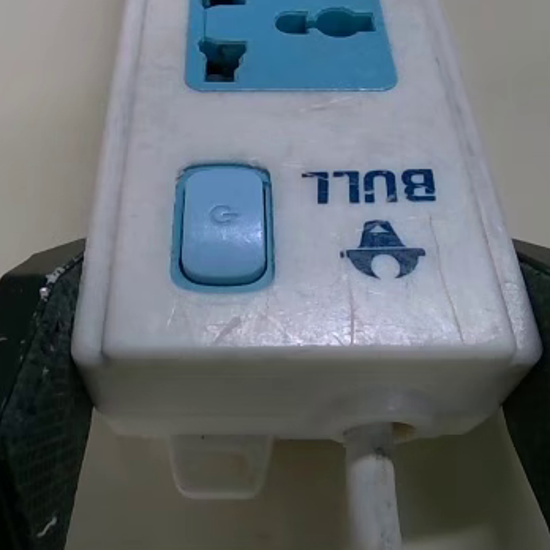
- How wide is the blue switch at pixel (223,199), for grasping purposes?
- 12 millimetres.
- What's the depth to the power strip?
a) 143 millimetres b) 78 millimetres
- b) 78 millimetres
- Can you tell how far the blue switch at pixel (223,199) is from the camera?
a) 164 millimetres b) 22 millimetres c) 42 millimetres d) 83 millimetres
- d) 83 millimetres
